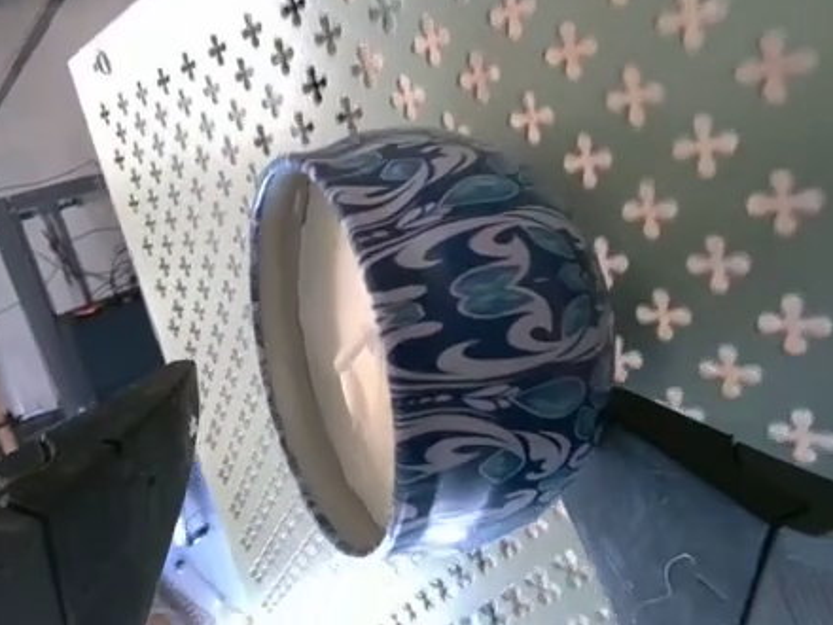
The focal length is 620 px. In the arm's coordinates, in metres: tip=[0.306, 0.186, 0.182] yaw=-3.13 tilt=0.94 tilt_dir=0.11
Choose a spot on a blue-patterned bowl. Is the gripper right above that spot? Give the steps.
Blue-patterned bowl: at (417, 250)
Spot straight below the gripper: (382, 400)
Error right in the picture: about 0.015 m
Error up in the picture: about 0.036 m
Picture right, in the arm's axes = (cos(yaw), sin(yaw)) = (cos(-3.13), sin(-3.13)) = (-1.000, -0.012)
Picture up, in the arm's axes = (-sin(yaw), cos(yaw)) = (0.012, -1.000)
Move = error right * picture right + error up * picture up = 0.015 * (-1.000, -0.012) + 0.036 * (0.012, -1.000) = (-0.015, -0.036) m
New position = tip + move = (0.306, 0.186) + (-0.015, -0.036) = (0.291, 0.150) m
Length of the move = sqrt((-0.015)^2 + (-0.036)^2) = 0.039 m
Lined up (within 0.02 m)? 0.039 >= 0.02, so no
